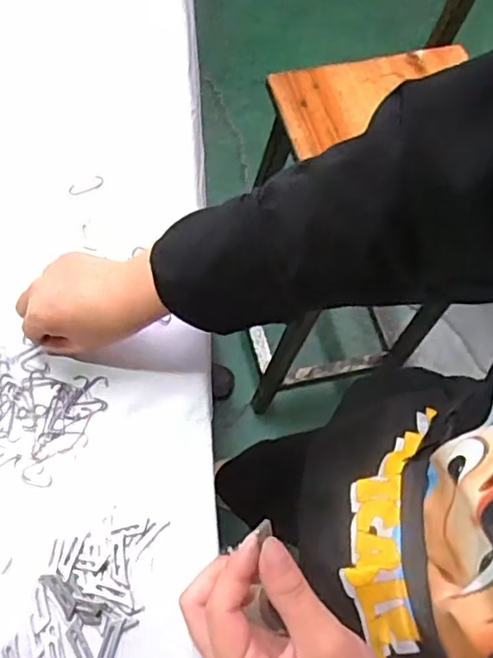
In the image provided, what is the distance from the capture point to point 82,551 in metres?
0.405

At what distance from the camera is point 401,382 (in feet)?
1.527

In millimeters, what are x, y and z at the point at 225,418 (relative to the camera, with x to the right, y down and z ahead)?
(-48, 192, 1256)

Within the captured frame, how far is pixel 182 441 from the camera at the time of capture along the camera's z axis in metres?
0.451

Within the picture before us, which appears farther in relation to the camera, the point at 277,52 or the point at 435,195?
the point at 277,52

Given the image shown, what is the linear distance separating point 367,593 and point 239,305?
0.638 ft

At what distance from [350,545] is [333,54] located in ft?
5.640

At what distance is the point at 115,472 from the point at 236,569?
0.198 metres

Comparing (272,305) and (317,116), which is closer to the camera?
(272,305)

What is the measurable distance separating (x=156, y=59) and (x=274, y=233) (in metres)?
0.422

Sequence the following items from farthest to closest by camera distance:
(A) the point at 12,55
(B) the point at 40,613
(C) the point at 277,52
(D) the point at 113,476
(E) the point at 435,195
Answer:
1. (C) the point at 277,52
2. (A) the point at 12,55
3. (D) the point at 113,476
4. (B) the point at 40,613
5. (E) the point at 435,195

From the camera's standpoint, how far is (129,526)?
0.419m

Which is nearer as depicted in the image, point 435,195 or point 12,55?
point 435,195

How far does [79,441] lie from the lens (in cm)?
44.2

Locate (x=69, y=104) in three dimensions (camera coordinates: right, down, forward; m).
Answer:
(-0.196, -0.244, 0.650)

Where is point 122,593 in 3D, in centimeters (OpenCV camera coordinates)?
(-8.7, 18.4, 39.8)

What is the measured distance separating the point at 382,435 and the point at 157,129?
0.425 meters

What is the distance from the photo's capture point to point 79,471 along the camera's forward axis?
433 mm

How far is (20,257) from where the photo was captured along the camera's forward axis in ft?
1.829

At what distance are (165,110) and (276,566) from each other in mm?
535

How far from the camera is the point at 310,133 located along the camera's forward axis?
81.5 centimetres

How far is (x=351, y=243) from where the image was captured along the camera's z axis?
0.361m

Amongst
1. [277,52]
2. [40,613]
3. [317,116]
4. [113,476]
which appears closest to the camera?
[40,613]
